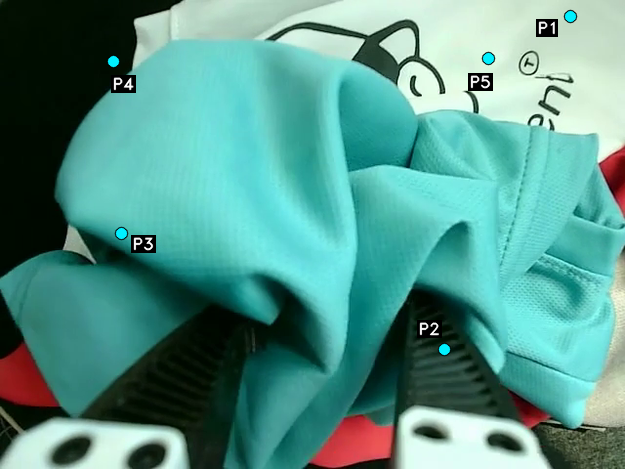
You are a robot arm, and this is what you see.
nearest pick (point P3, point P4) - point P3
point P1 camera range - 20.6 centimetres
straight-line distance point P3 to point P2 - 7.6 centimetres
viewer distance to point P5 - 21.1 centimetres
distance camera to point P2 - 9.9 centimetres
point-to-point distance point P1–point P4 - 22.3 centimetres
